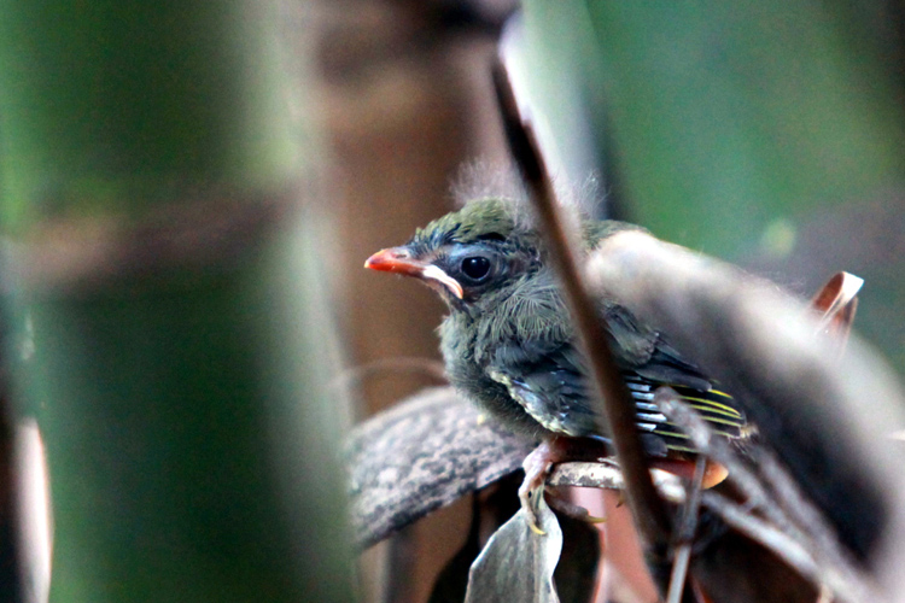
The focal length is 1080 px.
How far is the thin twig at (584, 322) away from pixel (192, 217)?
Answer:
About 9.9 centimeters
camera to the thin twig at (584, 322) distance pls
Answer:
About 24.1 centimeters
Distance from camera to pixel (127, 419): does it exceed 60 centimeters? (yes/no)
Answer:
No
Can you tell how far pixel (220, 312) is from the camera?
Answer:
About 26.8 centimeters
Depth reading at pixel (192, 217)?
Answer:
About 26.3 centimeters
